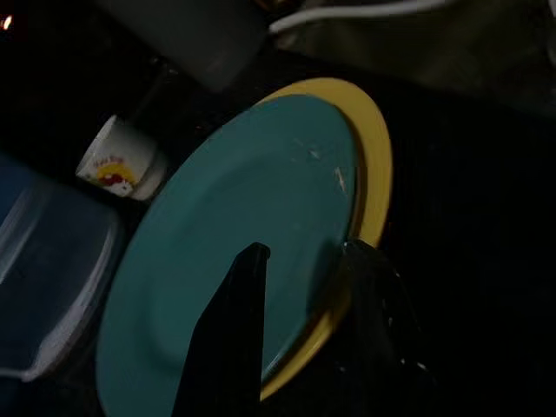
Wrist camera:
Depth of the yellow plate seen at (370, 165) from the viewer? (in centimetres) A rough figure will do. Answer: 15 cm
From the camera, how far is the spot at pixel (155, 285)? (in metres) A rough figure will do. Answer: 0.25 m
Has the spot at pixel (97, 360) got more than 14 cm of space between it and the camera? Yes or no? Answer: Yes
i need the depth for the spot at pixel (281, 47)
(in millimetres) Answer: 402 mm
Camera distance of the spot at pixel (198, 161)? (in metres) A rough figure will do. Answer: 0.28 m
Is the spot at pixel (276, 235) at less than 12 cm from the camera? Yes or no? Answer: No
